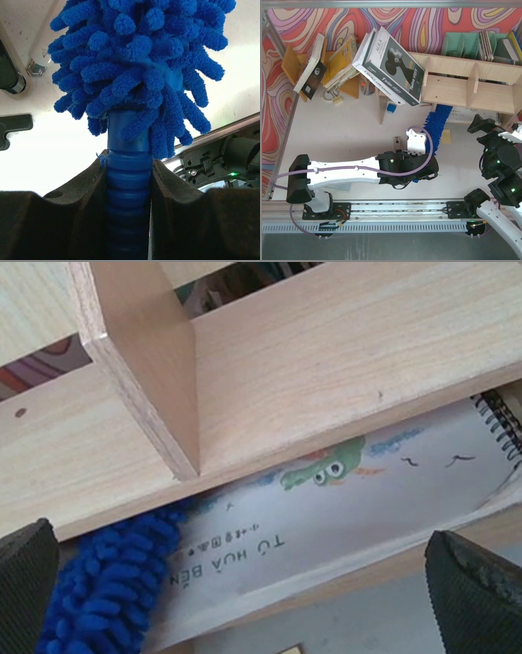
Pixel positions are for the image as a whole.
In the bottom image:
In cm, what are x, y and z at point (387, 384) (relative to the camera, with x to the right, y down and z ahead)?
(5.8, -3.4, 27.7)

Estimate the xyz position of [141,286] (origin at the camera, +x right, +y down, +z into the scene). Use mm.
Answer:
(-60, -86, 295)

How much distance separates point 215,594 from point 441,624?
252mm

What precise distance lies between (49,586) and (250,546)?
25.4cm

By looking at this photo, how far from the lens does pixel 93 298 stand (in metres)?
0.231

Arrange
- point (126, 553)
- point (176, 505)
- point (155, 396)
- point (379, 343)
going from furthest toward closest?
point (176, 505), point (126, 553), point (379, 343), point (155, 396)

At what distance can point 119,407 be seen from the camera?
13.96 inches

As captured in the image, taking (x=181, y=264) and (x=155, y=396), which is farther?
(x=181, y=264)

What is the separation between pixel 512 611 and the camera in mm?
103

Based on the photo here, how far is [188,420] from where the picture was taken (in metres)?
0.298

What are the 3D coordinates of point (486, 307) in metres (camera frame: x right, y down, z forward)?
(0.108, -0.072, 0.285)

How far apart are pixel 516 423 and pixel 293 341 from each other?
15.8cm

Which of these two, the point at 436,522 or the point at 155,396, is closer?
the point at 155,396

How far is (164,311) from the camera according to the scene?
12.73 inches

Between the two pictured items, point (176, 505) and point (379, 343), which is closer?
point (379, 343)

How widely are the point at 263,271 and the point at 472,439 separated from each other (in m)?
0.245

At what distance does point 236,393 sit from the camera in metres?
0.316

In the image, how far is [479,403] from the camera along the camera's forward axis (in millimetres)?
388

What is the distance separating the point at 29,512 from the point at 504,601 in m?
0.274

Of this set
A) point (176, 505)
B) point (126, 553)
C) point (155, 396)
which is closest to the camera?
point (155, 396)

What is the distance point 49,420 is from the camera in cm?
37.7

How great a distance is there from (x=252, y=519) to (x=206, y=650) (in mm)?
172

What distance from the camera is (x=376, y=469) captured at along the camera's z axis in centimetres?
39.0
